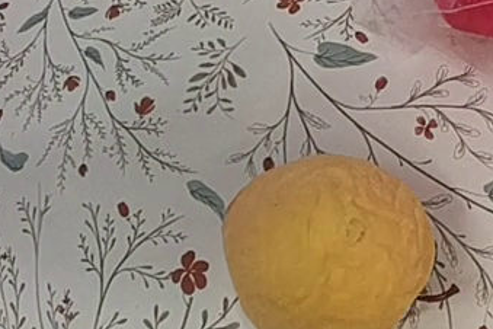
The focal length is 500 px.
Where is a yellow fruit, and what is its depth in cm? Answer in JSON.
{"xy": [327, 239], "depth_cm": 14.7}
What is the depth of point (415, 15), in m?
0.248
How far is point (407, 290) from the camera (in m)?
0.147
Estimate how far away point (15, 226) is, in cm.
26.6
